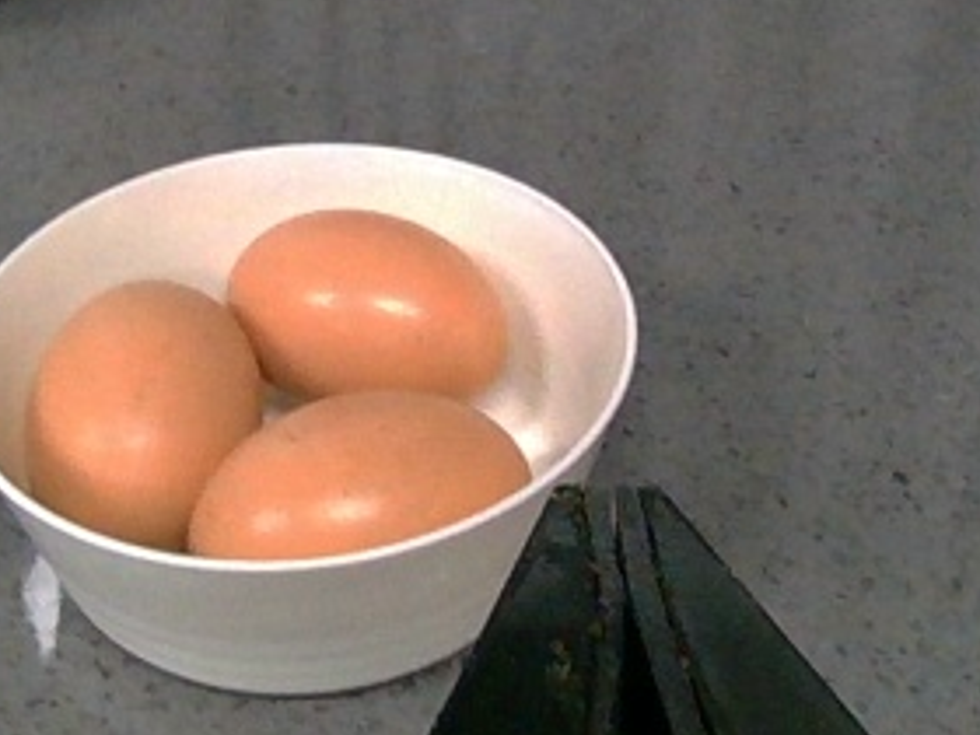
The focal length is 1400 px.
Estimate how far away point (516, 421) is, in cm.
27.5
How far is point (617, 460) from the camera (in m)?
0.280
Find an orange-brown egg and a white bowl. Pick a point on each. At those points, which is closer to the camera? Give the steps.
Orange-brown egg: pixel (355, 299), depth: about 26.1 cm
White bowl: pixel (330, 624), depth: about 20.7 cm
Depths: 20.7 < 26.1
Closer: white bowl
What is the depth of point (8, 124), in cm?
39.9
